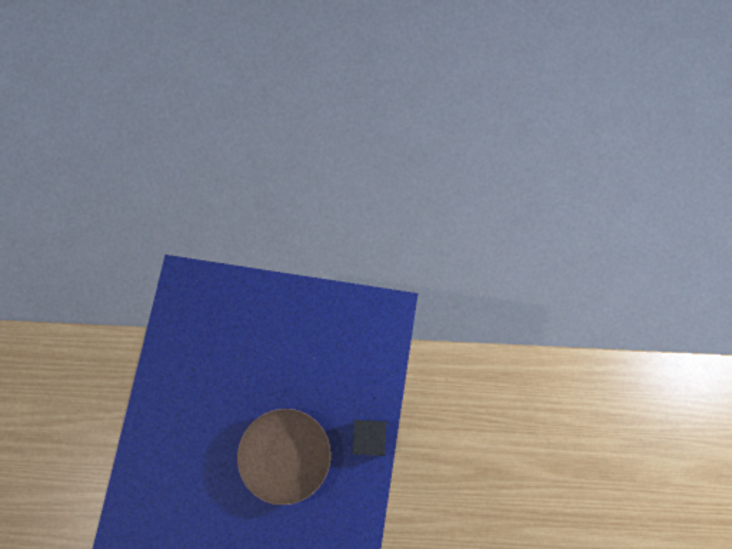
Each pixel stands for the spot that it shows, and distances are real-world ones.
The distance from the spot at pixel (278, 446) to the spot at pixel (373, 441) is 0.121 m.
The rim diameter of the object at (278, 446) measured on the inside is 0.107 m.
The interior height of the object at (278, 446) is 0.031 m.
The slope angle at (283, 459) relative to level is 0 degrees.
